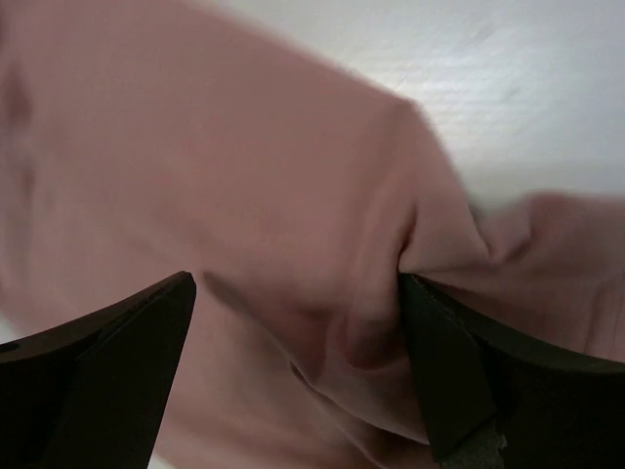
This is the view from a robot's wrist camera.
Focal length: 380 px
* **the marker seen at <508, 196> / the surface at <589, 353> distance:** Not in the image.
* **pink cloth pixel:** <195, 147>
